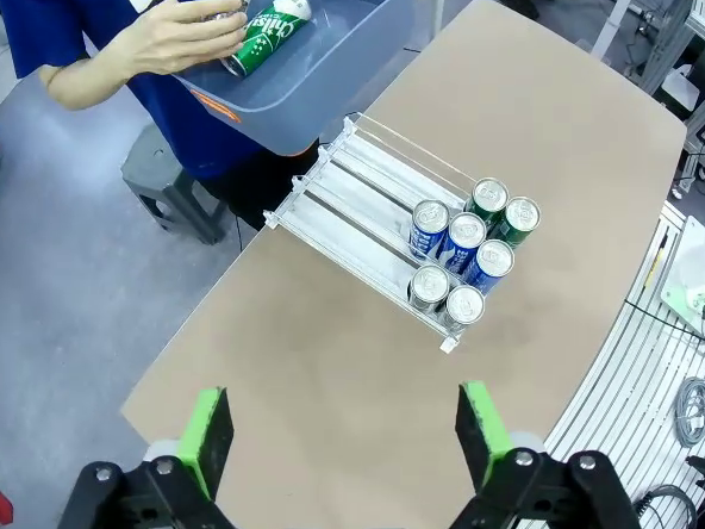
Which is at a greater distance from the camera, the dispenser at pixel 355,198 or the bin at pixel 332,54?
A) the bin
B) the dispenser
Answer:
B)
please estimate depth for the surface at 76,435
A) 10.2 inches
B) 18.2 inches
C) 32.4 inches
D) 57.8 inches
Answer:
D)
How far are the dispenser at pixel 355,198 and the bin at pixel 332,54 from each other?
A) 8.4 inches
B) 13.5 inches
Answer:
B)
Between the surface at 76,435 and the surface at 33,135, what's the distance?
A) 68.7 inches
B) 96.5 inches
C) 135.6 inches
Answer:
A)
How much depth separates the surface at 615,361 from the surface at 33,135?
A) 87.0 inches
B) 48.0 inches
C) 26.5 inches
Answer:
B)
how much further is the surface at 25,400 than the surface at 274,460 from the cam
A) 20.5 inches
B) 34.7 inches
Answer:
B)
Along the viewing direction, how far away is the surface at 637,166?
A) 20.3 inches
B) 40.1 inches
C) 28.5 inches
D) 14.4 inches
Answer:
C)
